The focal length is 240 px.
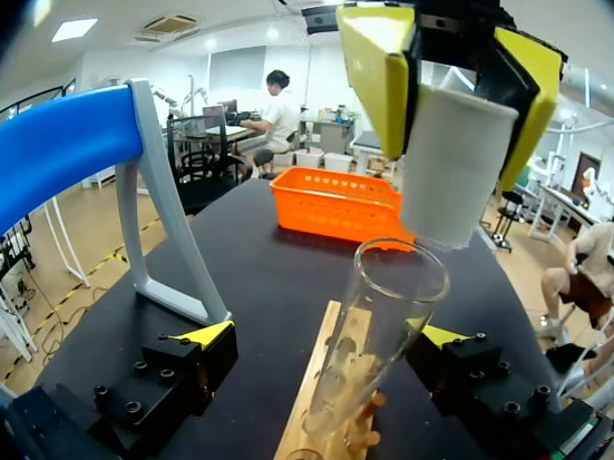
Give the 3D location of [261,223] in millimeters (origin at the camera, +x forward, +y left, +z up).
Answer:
(478, 93, 14)

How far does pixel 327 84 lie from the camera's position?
4.357 m

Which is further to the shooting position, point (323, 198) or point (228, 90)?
point (228, 90)

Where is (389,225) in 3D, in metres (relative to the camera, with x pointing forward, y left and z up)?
(0.398, -0.144, 0.008)

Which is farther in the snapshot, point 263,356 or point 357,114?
point 357,114

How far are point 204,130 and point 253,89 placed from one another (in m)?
4.105

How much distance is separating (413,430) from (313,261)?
28.9 centimetres

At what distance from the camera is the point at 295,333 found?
0.847 feet

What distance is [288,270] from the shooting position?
357mm

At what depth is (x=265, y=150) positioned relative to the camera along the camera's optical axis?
207.1 cm

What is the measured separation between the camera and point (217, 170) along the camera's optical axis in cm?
158.5

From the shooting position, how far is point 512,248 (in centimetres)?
189.9

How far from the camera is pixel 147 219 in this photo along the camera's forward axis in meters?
1.985

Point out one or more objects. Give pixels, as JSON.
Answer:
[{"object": "glass test tube", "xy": [381, 329]}, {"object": "white stopper", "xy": [450, 173]}]

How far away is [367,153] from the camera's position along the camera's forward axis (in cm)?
164.3

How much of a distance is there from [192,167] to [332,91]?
4.062 meters

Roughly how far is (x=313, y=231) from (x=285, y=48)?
560.7 cm

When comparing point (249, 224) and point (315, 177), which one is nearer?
point (249, 224)
